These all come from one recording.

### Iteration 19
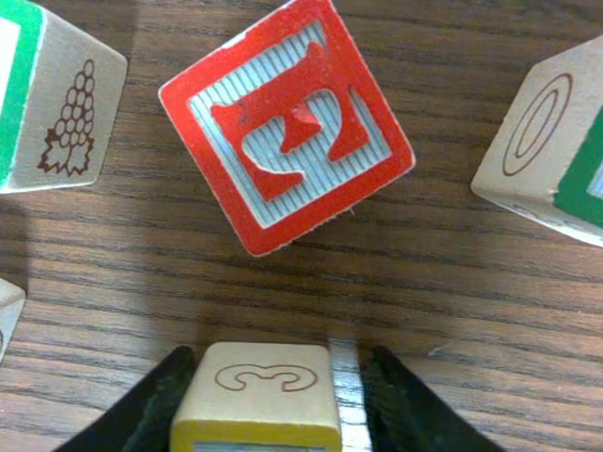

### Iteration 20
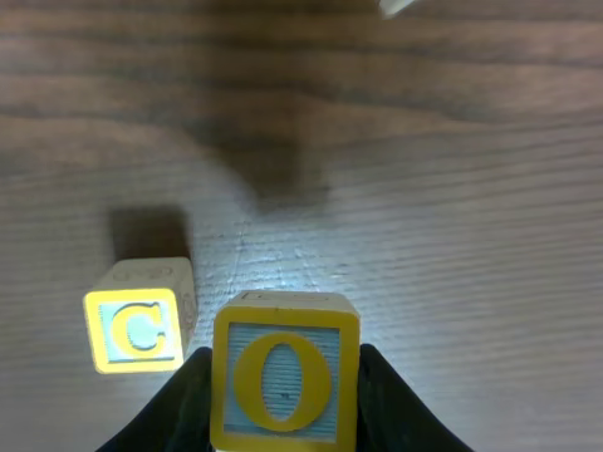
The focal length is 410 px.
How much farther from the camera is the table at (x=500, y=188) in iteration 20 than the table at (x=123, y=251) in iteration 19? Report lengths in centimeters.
6.6 centimetres

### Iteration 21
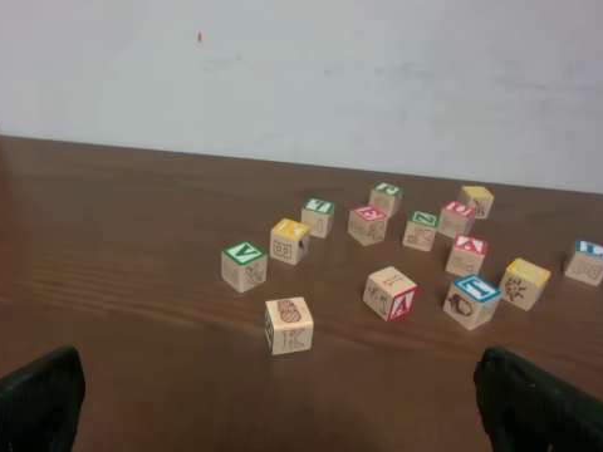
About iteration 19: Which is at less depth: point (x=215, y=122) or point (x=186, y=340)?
point (x=215, y=122)
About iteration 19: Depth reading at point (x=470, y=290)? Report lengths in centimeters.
9.5 centimetres
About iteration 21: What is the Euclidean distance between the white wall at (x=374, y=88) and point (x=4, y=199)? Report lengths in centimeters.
49.4 centimetres
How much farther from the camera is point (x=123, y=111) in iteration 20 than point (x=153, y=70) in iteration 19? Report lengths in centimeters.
5.3 centimetres
